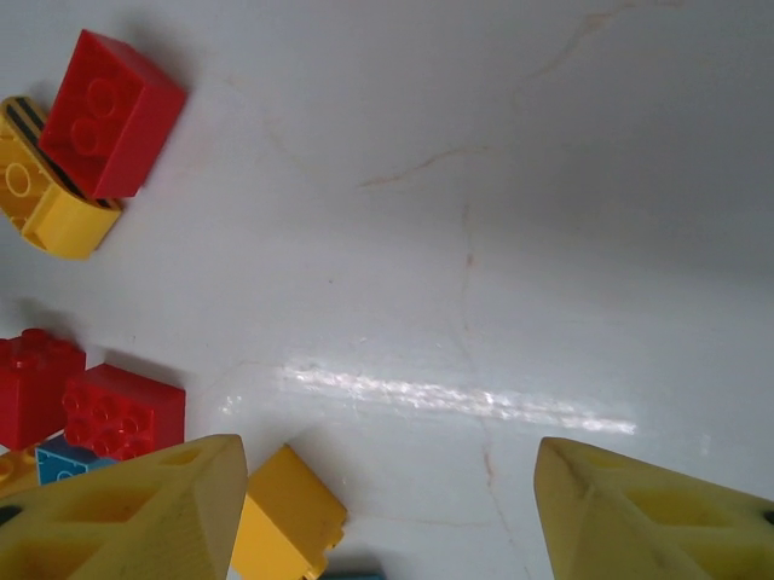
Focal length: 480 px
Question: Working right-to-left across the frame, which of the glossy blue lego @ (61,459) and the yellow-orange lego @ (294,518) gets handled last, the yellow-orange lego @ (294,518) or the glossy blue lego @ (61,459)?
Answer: the glossy blue lego

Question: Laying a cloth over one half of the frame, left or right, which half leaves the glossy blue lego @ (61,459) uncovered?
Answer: right

